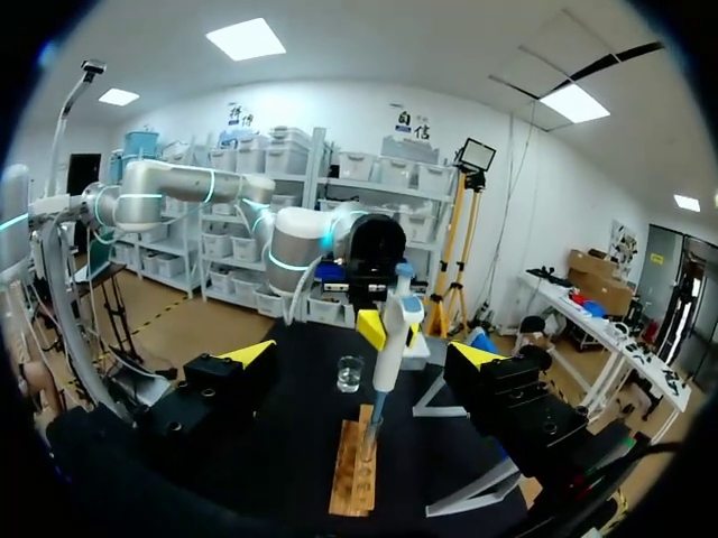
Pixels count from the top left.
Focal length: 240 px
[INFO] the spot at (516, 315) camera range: 2.51 meters.
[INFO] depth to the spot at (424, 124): 2.13 meters.
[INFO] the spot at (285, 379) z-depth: 0.56 meters.
